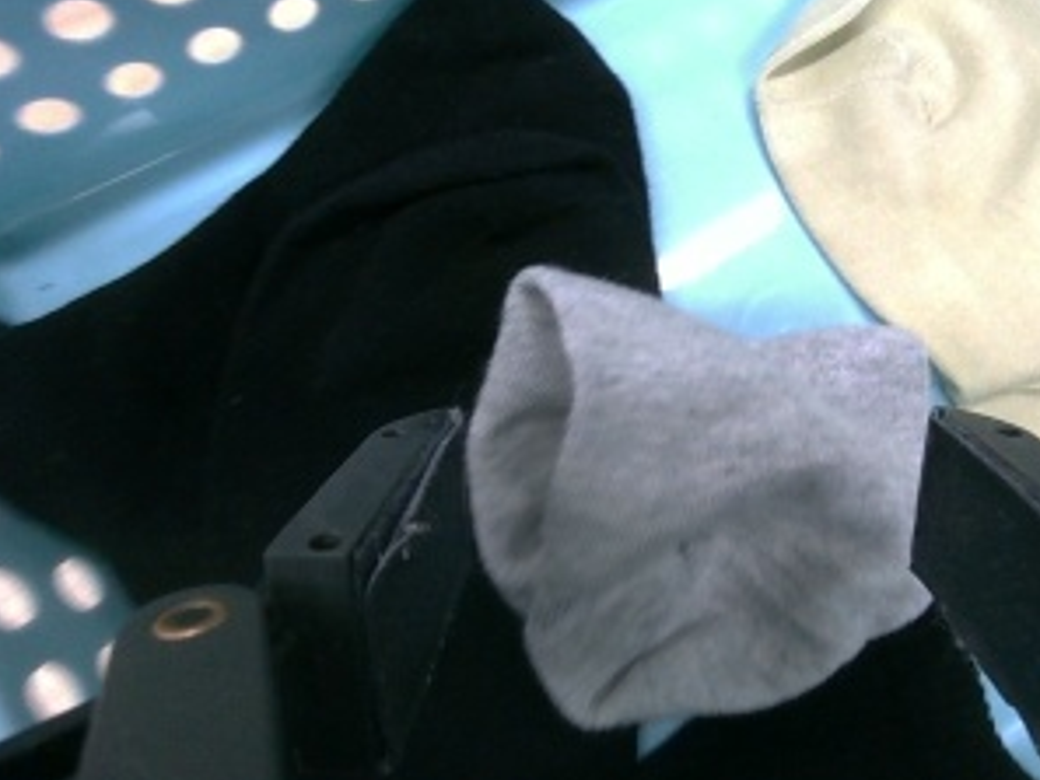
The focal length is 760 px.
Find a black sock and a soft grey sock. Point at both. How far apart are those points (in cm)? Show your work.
Black sock: pixel (152, 414), depth ≈ 12.2 cm
Soft grey sock: pixel (695, 456), depth ≈ 11.1 cm
Gap across the image ≈ 8.7 cm
Depth gap = 12.2 − 11.1 = 1.1 cm
Straight-line distance = √(gap across the image² + depth gap²) = √(8.7² + 1.1²) = 8.8 cm
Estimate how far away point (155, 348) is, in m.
0.121
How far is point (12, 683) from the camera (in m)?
0.098
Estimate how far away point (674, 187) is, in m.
0.163
